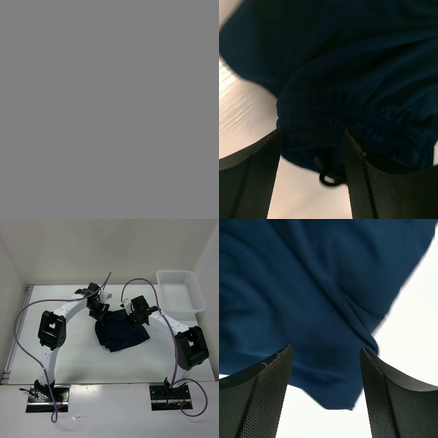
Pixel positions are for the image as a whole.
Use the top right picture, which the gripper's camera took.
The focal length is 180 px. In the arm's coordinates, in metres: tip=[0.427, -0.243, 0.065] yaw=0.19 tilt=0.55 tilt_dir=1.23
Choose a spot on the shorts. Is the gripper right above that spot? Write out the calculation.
Shorts: pixel (364, 82)
Going straight down, the gripper lands at: (311, 131)
Gap right in the image ≈ 0.054 m
Gap up in the image ≈ 0.034 m
Image right, in the arm's axes = (cos(yaw), sin(yaw)) = (cos(0.19), sin(0.19)) = (0.982, 0.189)
Image up, in the arm's axes = (-sin(yaw), cos(yaw)) = (-0.189, 0.982)
Move = gap right · image right + gap up · image up = 0.054 · (0.982, 0.189) + 0.034 · (-0.189, 0.982) = (0.047, 0.044) m
Goal = tip + move = (0.427, -0.243) + (0.047, 0.044) = (0.474, -0.199) m
Length of the move = √(0.047² + 0.044²) = 0.064 m
Lined up (within 0.02 m)? 0.064 ≥ 0.02, so no
